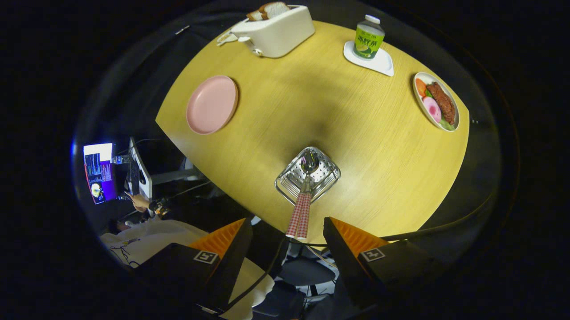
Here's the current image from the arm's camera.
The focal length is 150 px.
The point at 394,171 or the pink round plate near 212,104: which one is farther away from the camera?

the pink round plate near 212,104

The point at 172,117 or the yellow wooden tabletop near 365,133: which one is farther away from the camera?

the point at 172,117

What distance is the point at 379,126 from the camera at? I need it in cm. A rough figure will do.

approx. 26 centimeters

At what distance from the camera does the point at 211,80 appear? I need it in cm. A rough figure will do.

approx. 33 centimeters

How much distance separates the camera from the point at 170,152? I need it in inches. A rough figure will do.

approx. 43 inches

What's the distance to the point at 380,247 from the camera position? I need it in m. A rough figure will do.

approx. 0.07 meters

